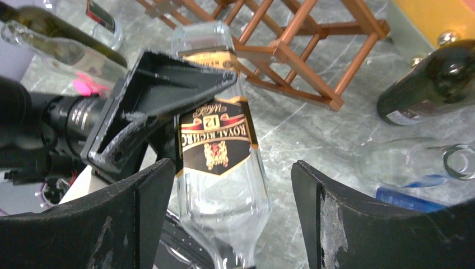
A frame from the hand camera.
To align with the gripper, the wine rack seen at (261, 55) must be shifted in the image frame to the left.
The bottle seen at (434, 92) is out of line with the gripper, and to fix that it must be moved in the image to the left.
